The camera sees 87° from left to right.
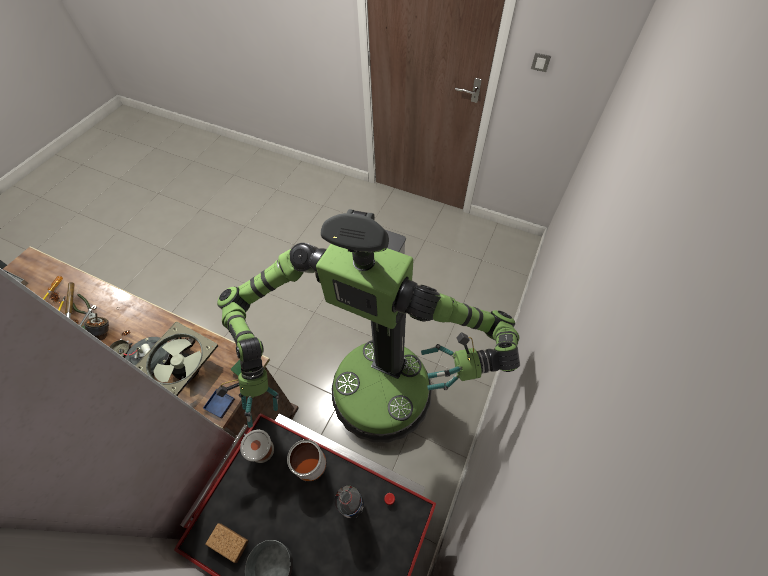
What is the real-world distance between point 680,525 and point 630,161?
958 millimetres

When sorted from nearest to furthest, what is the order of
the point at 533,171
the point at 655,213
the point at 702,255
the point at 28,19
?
the point at 702,255
the point at 655,213
the point at 533,171
the point at 28,19

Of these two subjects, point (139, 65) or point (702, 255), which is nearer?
point (702, 255)

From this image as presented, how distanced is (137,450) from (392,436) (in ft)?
4.569

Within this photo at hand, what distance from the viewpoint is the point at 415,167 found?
124.73 inches

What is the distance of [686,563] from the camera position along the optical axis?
11.82 inches

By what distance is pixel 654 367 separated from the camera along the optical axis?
0.471 m

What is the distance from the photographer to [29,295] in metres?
0.688

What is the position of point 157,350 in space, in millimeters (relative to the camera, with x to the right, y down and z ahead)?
(-1001, 276, 1802)

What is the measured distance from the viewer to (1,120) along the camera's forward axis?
3.351 m

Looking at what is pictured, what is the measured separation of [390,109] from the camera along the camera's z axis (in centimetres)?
285.3

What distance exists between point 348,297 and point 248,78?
8.774 ft

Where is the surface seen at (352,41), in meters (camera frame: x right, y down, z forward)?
(-0.199, -1.559, 2.578)

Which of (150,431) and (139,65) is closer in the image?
(150,431)

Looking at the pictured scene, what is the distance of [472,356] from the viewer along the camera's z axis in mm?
1090

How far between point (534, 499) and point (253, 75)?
3.403 metres

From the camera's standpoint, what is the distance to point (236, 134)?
148.99 inches

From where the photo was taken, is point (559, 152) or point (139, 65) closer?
point (559, 152)

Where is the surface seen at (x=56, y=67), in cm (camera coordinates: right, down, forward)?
(-287.0, -193.2, 357.2)

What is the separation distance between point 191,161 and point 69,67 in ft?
4.478

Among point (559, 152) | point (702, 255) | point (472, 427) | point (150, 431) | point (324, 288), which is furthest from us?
point (559, 152)

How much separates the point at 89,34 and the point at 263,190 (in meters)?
2.128

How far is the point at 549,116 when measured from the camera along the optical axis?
2.405 m
